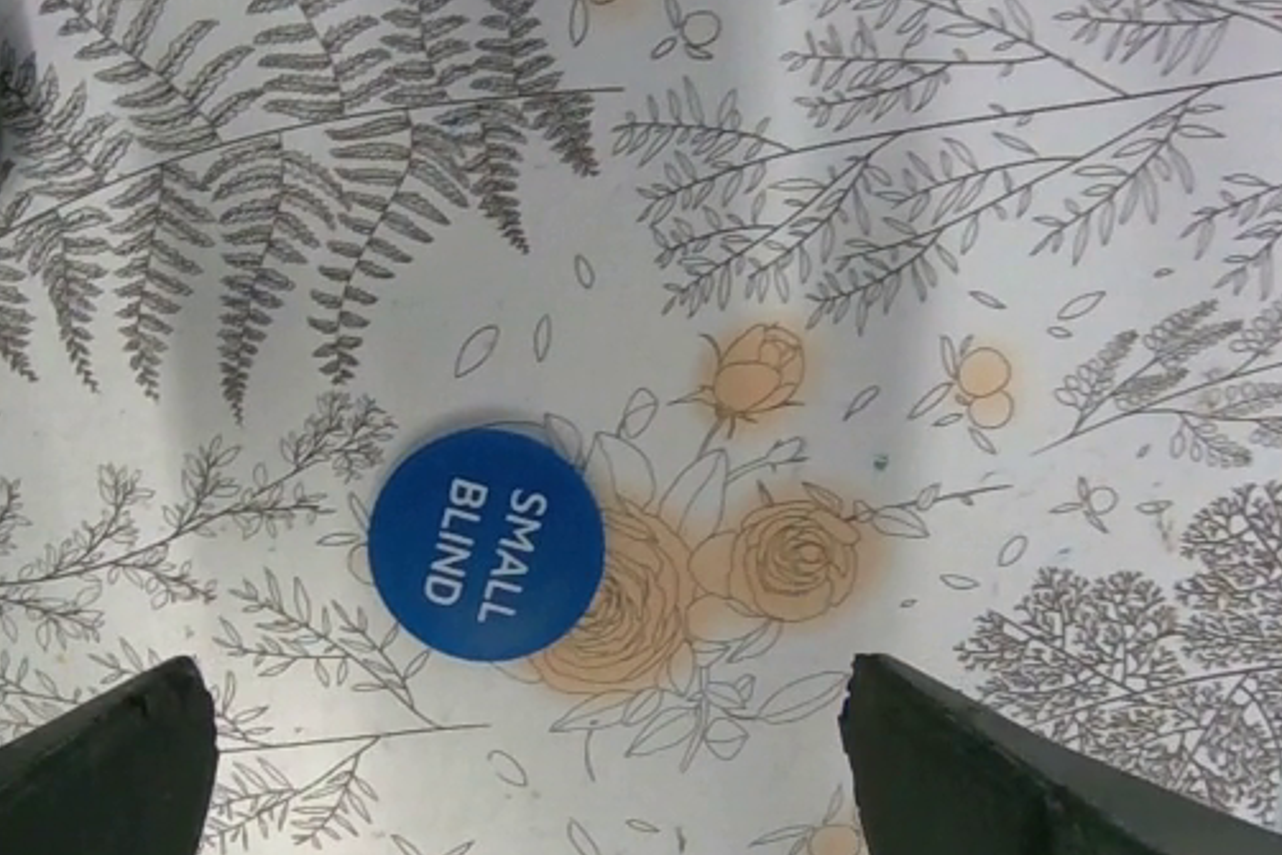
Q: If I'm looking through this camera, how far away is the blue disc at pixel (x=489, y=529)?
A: I'd say 22.7 centimetres.
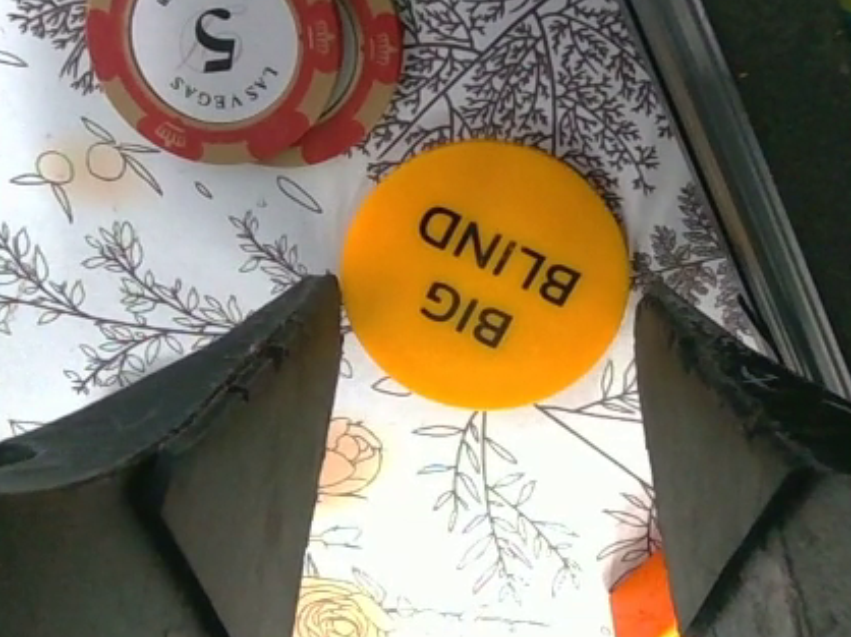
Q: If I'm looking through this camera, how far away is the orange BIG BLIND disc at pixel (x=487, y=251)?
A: I'd say 14.3 centimetres.
